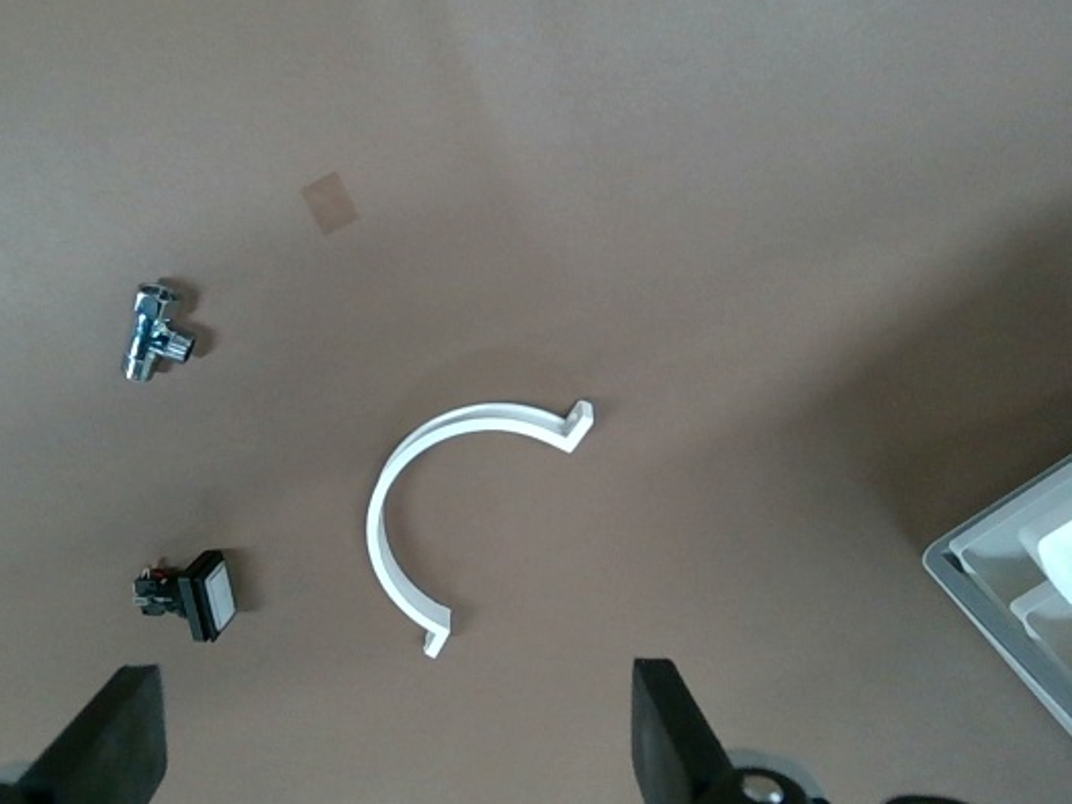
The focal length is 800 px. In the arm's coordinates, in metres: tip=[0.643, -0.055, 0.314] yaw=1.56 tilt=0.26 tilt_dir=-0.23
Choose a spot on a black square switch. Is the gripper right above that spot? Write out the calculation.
Black square switch: at (195, 598)
Going straight down, the gripper lands at: (463, 301)
Offset right in the picture ≈ -0.171 m
Offset up in the picture ≈ -0.181 m
Picture right, in the arm's axes = (cos(yaw), sin(yaw)) = (cos(1.56), sin(1.56)) = (0.011, 1.000)
Picture up, in the arm's axes = (-sin(yaw), cos(yaw)) = (-1.000, 0.011)
Move = offset right × picture right + offset up × picture up = -0.171 × (0.011, 1.000) + (-0.181) × (-1.000, 0.011) = (0.179, -0.173) m
Target = tip + move = (0.643, -0.055) + (0.179, -0.173) = (0.822, -0.228) m
Distance to move = √(0.179² + (-0.173)²) = 0.249 m
Lined up (within 0.02 m)? 0.249 ≥ 0.02, so no
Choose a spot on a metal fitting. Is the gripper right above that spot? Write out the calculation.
Metal fitting: at (156, 330)
Going straight down, the gripper lands at: (463, 301)
Offset right in the picture ≈ -0.180 m
Offset up in the picture ≈ -0.011 m
Picture right, in the arm's axes = (cos(yaw), sin(yaw)) = (cos(1.56), sin(1.56)) = (0.011, 1.000)
Picture up, in the arm's axes = (-sin(yaw), cos(yaw)) = (-1.000, 0.011)
Move = offset right × picture right + offset up × picture up = -0.180 × (0.011, 1.000) + (-0.011) × (-1.000, 0.011) = (0.009, -0.180) m
Target = tip + move = (0.643, -0.055) + (0.009, -0.180) = (0.652, -0.235) m
Distance to move = √(0.009² + (-0.180)²) = 0.180 m
Lined up (within 0.02 m)? 0.180 ≥ 0.02, so no
